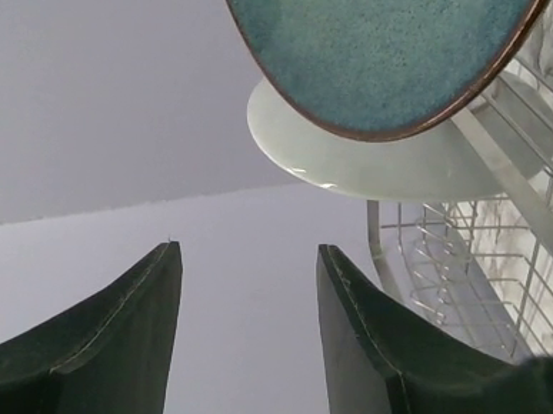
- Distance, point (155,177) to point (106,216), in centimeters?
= 8.4
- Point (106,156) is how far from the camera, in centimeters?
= 70.9
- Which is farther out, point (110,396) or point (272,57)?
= point (272,57)
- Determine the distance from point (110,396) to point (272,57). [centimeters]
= 18.5
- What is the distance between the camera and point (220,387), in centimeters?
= 54.7
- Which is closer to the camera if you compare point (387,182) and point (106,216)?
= point (387,182)
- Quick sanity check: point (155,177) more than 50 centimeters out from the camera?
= yes
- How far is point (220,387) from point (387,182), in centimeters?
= 31.4
